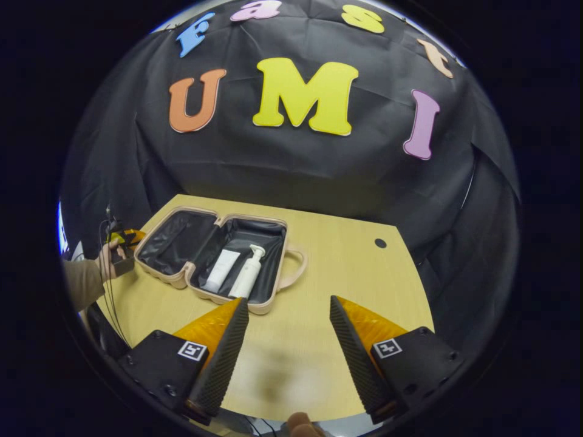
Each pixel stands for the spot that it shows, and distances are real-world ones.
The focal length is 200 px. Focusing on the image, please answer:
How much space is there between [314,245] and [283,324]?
1.058ft

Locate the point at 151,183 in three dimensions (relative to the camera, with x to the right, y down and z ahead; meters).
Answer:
(-0.842, -0.241, 0.887)

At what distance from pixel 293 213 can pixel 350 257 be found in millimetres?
316

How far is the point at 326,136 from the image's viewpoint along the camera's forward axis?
0.598 m

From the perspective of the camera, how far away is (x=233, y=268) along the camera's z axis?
0.498 metres

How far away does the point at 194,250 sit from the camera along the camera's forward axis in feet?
1.560

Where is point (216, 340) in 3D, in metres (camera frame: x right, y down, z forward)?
(-0.042, 0.078, 0.079)

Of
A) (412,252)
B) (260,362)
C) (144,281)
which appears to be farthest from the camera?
(412,252)

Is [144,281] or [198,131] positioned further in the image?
[198,131]

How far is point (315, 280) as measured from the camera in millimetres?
497

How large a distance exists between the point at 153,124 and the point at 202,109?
13.74 inches

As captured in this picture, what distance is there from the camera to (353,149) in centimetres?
59.9

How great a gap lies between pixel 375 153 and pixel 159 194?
115.3 centimetres

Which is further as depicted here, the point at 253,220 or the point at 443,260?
the point at 443,260

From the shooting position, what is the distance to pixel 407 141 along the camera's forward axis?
0.533m

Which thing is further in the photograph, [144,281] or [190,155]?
[190,155]

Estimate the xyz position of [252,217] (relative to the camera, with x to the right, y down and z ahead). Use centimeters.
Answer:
(-13.0, -0.3, 62.6)

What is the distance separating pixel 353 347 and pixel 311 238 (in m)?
0.582

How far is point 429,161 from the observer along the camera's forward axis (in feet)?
1.903

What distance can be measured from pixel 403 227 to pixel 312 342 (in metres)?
0.721

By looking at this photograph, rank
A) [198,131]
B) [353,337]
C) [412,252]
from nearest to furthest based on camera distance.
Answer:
[353,337], [198,131], [412,252]

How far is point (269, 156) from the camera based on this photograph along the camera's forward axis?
2.251 ft

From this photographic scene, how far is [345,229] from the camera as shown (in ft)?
2.406
